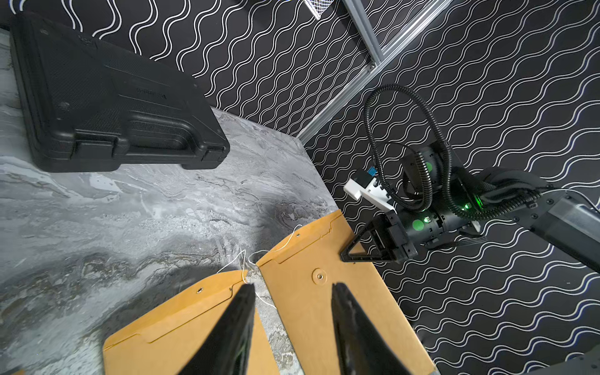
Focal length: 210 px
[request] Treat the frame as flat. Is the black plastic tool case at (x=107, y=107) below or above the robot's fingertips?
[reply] In the frame, the black plastic tool case at (x=107, y=107) is above the robot's fingertips.
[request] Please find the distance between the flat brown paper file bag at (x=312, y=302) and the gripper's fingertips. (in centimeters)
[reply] 26.6cm in a straight line.
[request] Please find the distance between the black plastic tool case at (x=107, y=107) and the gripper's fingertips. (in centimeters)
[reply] 29.2cm in a straight line.
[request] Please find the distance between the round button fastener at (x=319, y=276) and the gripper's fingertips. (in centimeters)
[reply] 26.2cm in a straight line.
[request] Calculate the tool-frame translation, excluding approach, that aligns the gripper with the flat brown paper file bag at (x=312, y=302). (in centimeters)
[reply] The gripper should go 2.6cm to the right and 22.1cm down.
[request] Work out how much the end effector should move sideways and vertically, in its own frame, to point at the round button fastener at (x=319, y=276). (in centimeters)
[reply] The sideways and vertical offset from the gripper's axis to the round button fastener at (x=319, y=276) is 3.9cm to the right and 19.5cm down.
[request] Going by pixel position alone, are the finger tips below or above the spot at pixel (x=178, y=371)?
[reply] In the photo, the finger tips are above the spot at pixel (x=178, y=371).
